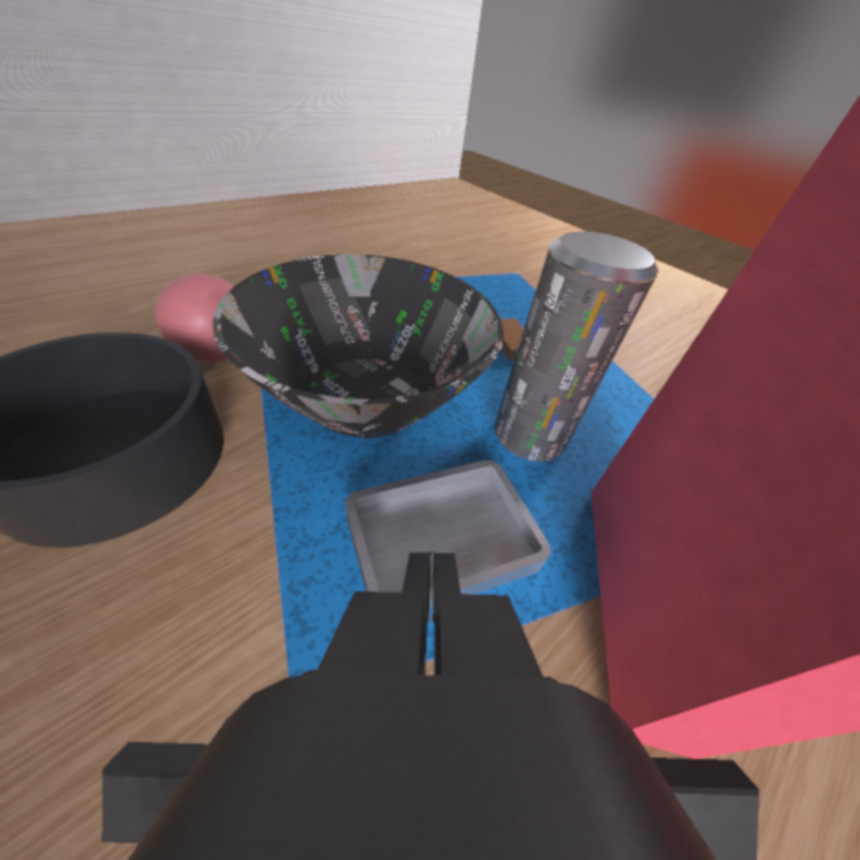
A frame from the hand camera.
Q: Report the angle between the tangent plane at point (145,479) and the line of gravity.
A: ~0°
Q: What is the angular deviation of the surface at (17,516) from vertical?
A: ~0°
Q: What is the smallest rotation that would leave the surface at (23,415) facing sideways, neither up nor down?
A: ~0°
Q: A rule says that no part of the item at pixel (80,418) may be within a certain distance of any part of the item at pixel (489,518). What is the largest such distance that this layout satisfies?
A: ~9 centimeters
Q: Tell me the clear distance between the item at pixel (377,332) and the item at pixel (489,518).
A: ~3 centimeters
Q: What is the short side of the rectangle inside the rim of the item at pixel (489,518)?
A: ~6 centimeters
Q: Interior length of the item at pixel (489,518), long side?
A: ~9 centimeters
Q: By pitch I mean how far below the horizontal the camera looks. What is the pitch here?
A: ~45°
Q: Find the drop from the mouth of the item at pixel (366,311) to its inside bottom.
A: ~7 centimeters
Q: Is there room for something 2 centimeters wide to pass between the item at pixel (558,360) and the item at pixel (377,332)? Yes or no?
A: no
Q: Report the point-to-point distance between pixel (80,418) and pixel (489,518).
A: ~26 centimeters
